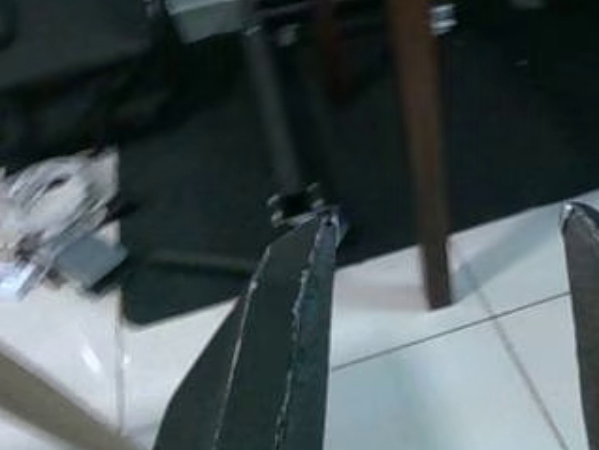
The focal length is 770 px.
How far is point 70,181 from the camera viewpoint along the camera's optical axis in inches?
54.95

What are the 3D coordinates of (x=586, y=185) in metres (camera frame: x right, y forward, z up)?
(0.458, 1.187, 0.062)

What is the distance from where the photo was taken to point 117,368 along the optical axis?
1095 millimetres

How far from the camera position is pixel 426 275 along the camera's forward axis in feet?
3.374

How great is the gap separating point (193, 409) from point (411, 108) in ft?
2.603

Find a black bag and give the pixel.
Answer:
[29, 4]

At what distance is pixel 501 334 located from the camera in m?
1.020

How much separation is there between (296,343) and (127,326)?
1.100 meters

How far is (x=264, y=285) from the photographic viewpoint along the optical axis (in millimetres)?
90

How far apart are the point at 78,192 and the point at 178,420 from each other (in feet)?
4.381

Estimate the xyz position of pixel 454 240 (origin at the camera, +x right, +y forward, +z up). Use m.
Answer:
(0.236, 1.156, -0.022)

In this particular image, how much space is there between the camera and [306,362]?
0.274 ft

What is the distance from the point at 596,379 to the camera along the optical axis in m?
0.093

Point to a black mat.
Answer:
(530,140)

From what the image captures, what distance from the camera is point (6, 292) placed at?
4.050 feet
